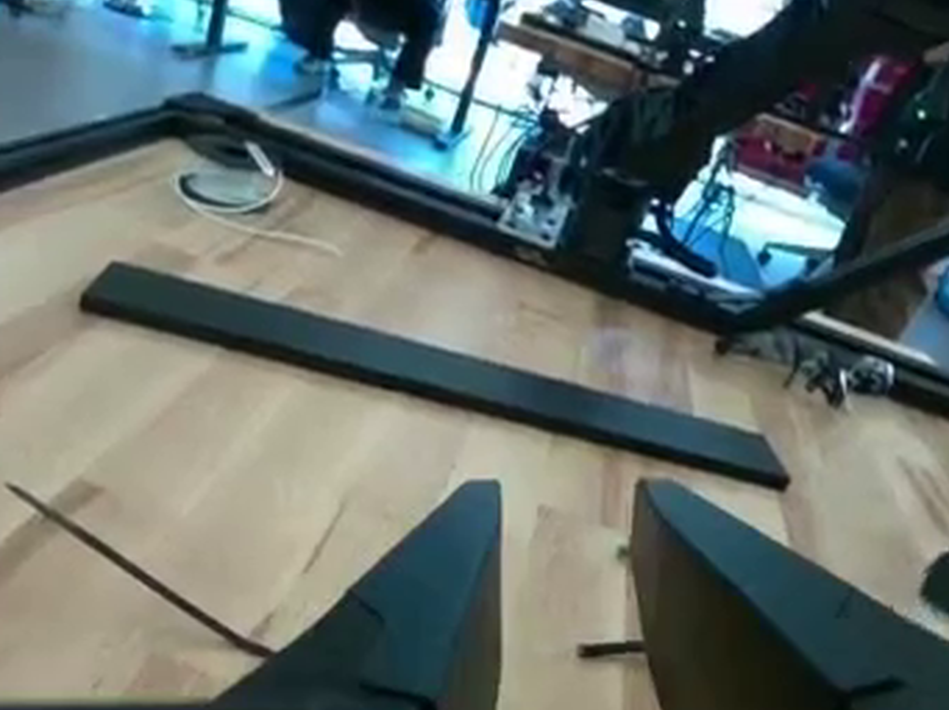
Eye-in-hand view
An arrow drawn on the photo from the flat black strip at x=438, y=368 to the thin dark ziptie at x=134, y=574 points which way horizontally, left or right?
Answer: left
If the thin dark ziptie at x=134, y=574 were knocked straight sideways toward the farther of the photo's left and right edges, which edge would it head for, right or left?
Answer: right
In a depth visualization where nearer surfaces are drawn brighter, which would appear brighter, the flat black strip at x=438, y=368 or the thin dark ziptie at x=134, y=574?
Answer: the thin dark ziptie
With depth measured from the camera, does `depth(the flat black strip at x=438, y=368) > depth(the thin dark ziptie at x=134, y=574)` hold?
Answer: yes
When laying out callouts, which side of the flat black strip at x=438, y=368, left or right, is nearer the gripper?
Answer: right
